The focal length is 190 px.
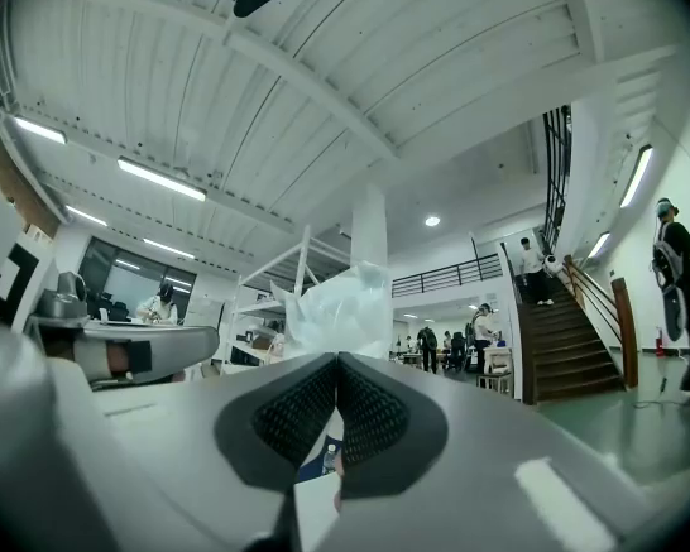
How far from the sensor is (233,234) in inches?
129.04

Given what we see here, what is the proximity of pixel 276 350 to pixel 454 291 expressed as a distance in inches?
229.85

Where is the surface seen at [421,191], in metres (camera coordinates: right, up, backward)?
(2.340, 2.542, -5.251)

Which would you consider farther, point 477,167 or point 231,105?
point 477,167

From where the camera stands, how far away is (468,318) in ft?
18.050

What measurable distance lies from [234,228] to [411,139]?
310.6 centimetres

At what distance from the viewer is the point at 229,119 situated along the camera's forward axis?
1250mm

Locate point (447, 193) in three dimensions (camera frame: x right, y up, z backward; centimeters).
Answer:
(320.7, 249.5, -518.9)

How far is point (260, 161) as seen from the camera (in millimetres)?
1753

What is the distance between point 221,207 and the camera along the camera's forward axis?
2224mm

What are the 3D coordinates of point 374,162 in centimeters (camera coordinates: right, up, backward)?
(31.3, 117.1, -176.6)

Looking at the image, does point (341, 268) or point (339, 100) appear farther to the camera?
point (341, 268)

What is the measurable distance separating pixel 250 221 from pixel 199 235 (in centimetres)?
156.1

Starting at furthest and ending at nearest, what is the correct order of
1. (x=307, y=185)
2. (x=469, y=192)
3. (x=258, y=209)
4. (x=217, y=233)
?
(x=469, y=192) > (x=217, y=233) > (x=258, y=209) > (x=307, y=185)

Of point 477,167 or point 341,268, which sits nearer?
point 341,268

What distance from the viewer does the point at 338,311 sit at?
0.433 feet

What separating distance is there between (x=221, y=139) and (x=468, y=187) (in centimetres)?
618.4

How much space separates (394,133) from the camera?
4.665 feet

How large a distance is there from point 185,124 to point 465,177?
6.213 metres

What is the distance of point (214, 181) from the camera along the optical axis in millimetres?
1986

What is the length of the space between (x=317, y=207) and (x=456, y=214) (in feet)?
17.707

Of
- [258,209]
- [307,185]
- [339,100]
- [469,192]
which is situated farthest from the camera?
[469,192]

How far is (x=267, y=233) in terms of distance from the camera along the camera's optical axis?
10.570ft
